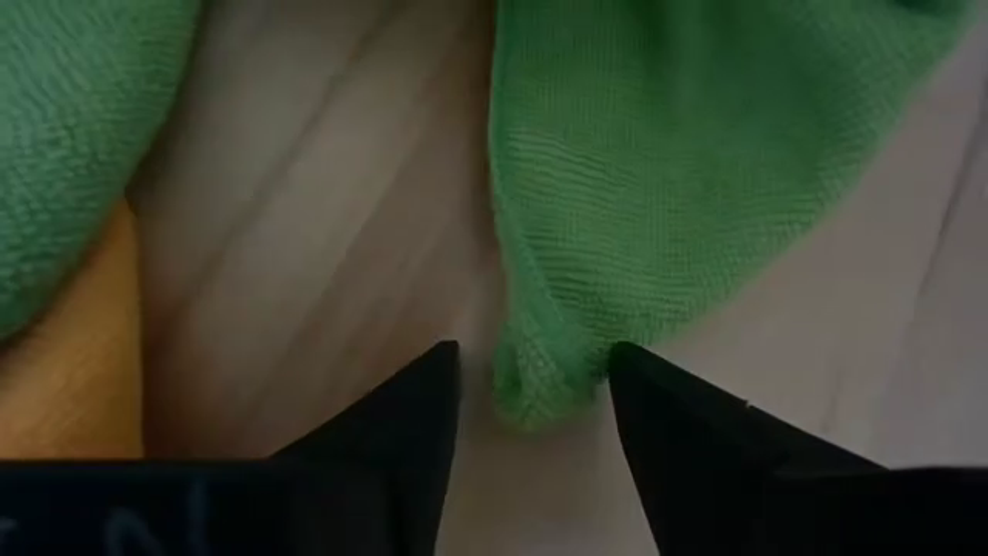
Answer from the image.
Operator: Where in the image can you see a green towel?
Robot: (x=697, y=170)
